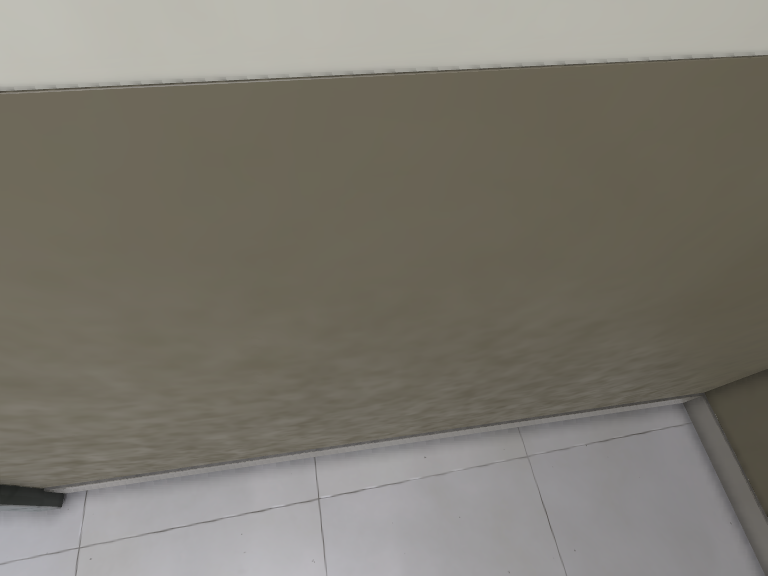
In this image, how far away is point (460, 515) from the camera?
1.13 m

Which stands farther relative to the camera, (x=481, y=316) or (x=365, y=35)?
(x=481, y=316)

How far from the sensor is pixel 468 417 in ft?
3.40

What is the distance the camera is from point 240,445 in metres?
0.93

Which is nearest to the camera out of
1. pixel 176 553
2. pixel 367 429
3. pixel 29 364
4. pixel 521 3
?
pixel 521 3

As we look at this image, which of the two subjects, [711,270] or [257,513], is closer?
[711,270]

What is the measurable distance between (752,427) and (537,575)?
0.68m

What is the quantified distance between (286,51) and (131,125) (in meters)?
0.09

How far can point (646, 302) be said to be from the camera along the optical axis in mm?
516

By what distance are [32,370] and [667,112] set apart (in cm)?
58.8

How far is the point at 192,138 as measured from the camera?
0.21 m

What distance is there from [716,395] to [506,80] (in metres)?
1.38

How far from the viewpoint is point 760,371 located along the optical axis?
106.3 cm

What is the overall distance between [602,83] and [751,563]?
1.49 m

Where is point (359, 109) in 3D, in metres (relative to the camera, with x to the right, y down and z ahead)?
(-0.012, -0.091, 0.214)

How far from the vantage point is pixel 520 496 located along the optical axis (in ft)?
3.81

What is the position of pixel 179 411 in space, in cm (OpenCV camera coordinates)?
(-30.8, 18.6, 63.5)

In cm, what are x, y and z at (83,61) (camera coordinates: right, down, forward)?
(-12.6, -9.5, 17.6)

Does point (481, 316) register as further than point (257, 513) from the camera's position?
No

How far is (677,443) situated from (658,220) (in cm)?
122.1

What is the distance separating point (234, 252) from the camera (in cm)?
30.5

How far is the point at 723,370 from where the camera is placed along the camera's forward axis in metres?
0.98

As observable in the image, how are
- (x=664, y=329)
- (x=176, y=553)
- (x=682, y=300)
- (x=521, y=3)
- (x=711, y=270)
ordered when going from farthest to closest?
1. (x=176, y=553)
2. (x=664, y=329)
3. (x=682, y=300)
4. (x=711, y=270)
5. (x=521, y=3)
